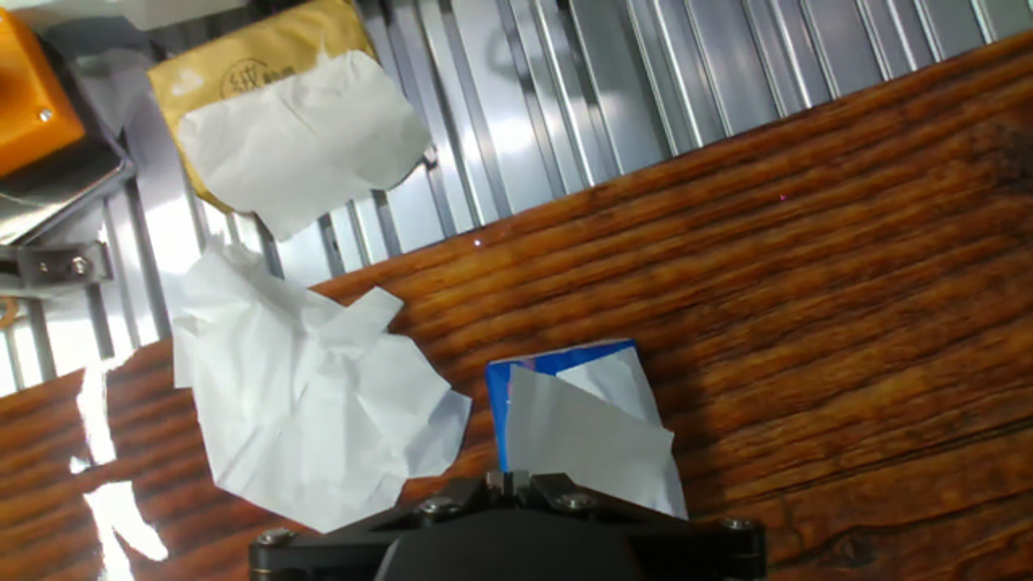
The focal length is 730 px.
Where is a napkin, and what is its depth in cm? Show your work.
Position in the image: (331, 413)
Edge pixels: (175, 356), (459, 443)
Span in the image = √((459 - 175)² + (443 - 356)²) = 297 px
Physical span ≈ 19.3 cm
Distance from the camera = focal length · physical span / span in the image = 730 · 19.3 / 297 = 47.4 cm
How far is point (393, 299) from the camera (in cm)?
47.6
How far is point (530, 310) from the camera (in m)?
0.485
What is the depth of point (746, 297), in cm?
48.7
